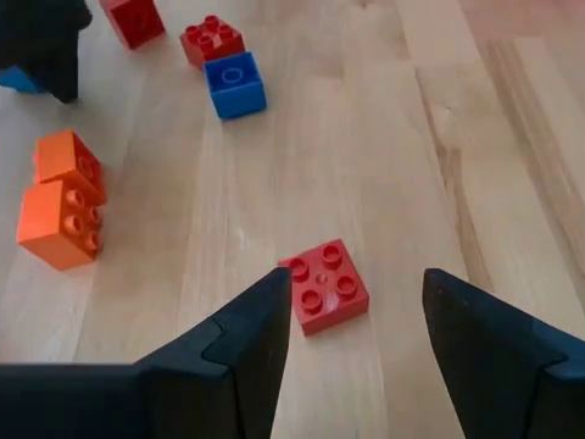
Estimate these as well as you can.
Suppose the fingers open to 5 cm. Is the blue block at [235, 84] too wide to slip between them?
no

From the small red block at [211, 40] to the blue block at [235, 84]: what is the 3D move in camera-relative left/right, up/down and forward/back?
2.1 cm right, then 3.6 cm down, then 2.0 cm back

